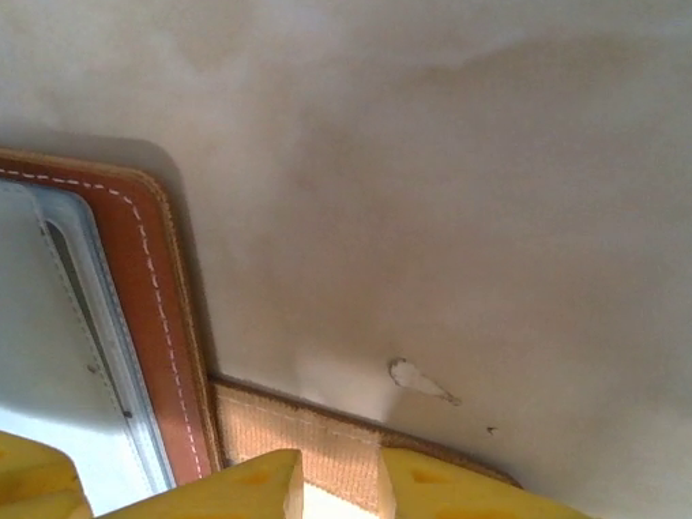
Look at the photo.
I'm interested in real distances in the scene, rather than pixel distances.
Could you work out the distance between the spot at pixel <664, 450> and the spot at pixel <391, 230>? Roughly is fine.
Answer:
2 in
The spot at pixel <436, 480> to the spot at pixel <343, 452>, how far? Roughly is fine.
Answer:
1 in
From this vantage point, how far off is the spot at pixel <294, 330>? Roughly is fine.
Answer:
3 in
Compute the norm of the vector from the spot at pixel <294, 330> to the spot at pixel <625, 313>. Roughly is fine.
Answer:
2 in
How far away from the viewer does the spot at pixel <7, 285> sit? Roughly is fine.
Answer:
4 in
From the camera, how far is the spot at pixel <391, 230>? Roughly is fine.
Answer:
3 in
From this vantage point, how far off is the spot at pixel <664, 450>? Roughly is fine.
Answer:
3 in
